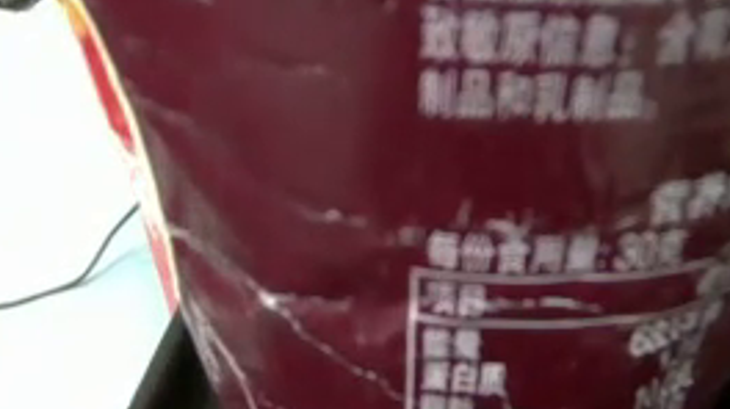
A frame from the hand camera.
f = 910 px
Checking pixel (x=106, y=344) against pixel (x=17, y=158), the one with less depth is pixel (x=106, y=344).
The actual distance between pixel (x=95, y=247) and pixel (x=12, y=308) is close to 0.15 meters.
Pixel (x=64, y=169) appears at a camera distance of 1.49 meters.
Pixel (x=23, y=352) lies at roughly 1.29 meters from the camera.
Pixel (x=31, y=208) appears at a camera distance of 1.45 meters.
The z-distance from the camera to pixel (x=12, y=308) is 1.34 meters.
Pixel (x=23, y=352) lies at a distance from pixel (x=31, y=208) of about 0.27 meters.
